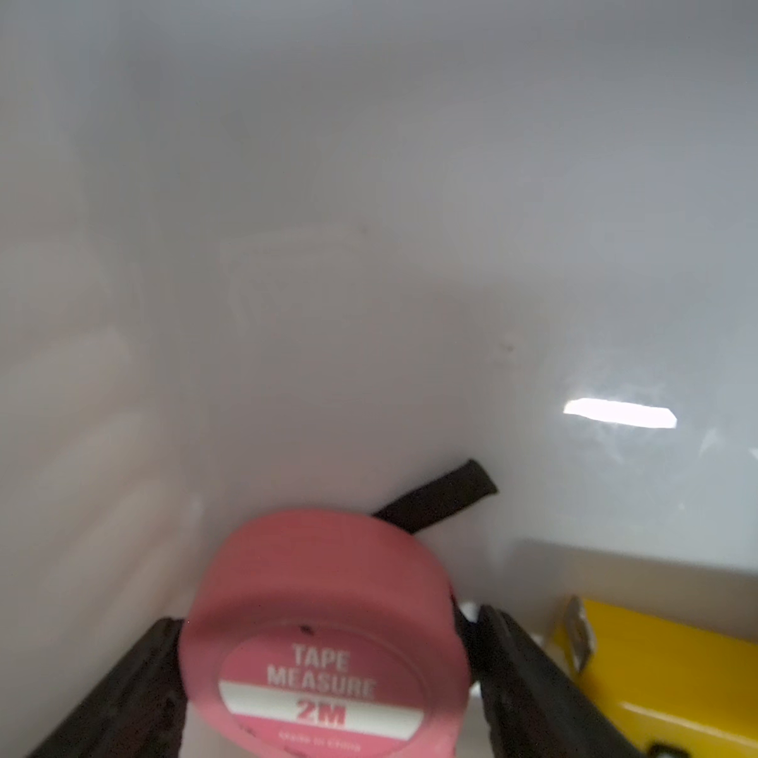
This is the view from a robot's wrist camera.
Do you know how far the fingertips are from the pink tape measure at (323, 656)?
Around 0.9 inches to the pink tape measure at (323, 656).
